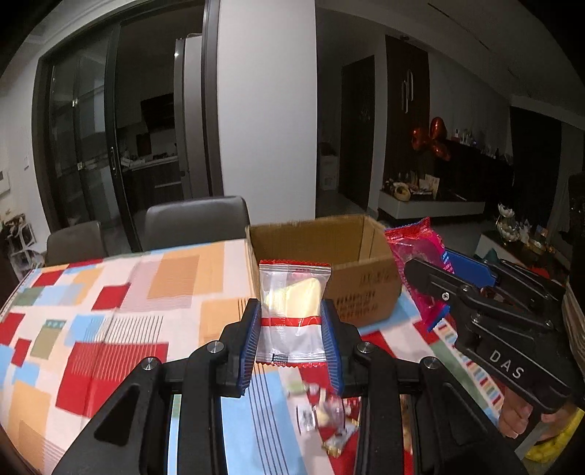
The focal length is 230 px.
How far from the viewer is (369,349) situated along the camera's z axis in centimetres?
7.5

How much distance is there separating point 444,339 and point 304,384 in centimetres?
27.4

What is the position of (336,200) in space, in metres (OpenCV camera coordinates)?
(0.685, -0.704, 3.226)

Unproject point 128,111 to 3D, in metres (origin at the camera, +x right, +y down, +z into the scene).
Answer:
(-2.494, -2.107, 2.305)

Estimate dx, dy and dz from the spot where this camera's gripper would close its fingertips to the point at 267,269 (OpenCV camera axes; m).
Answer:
(-0.013, -0.022, 0.005)

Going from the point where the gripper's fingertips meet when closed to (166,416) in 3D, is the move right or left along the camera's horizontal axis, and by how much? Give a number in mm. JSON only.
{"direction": "left", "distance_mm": 43}

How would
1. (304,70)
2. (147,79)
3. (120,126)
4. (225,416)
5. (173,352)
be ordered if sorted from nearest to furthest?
(225,416) → (173,352) → (304,70) → (147,79) → (120,126)

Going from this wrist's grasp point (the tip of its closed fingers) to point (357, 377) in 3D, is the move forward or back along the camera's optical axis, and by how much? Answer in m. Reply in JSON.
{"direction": "back", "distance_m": 0.064}

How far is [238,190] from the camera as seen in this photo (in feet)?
4.420

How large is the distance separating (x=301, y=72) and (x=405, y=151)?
5.640 feet

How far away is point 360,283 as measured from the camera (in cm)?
30.1

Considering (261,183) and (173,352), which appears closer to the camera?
(173,352)

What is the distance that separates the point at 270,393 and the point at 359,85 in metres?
3.286

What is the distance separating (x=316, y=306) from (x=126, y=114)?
156.09 inches

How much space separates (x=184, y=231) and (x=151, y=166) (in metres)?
2.909

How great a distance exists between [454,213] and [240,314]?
3.055 metres

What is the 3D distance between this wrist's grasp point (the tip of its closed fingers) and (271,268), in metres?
0.026

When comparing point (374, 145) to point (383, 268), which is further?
point (374, 145)

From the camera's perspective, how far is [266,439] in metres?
0.207

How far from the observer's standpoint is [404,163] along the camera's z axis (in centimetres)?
227.2

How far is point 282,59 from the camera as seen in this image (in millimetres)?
977

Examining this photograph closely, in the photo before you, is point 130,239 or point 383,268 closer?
point 383,268

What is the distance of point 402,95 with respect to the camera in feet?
5.960

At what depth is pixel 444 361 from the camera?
0.282 m

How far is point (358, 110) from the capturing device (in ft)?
8.410

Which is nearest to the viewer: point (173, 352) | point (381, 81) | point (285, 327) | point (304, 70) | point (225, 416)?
point (285, 327)

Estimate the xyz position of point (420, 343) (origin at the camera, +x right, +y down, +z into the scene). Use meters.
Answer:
(0.233, 0.169, 0.326)
